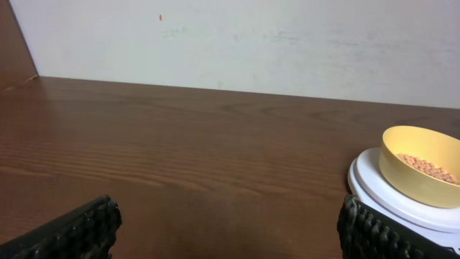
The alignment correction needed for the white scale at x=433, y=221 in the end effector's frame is 22.1 cm right and 13.0 cm down.
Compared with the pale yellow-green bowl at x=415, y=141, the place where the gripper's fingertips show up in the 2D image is lower.
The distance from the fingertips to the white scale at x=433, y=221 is 28.0 cm.
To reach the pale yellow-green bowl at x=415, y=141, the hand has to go right.
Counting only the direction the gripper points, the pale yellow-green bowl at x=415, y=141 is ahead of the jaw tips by 21.6 cm.
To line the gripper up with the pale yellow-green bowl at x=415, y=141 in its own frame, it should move 25.9 cm right and 8.6 cm down.
